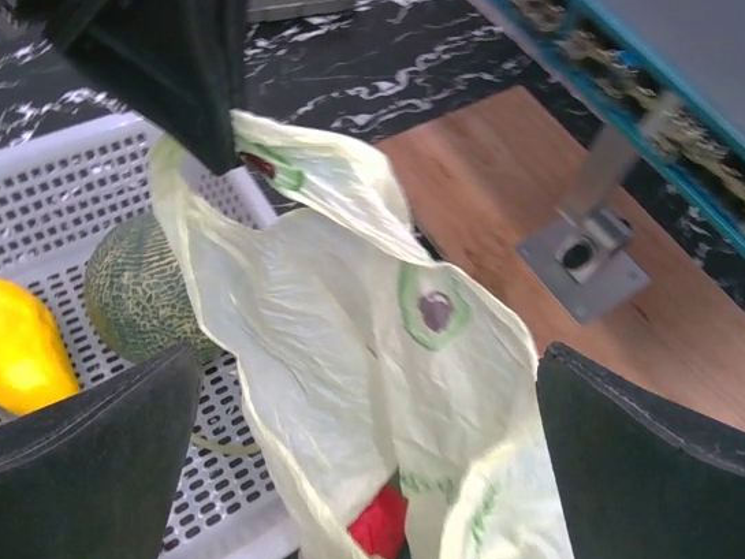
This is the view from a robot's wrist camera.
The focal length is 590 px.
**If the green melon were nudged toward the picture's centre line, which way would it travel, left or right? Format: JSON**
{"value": "right"}

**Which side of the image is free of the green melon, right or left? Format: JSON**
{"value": "right"}

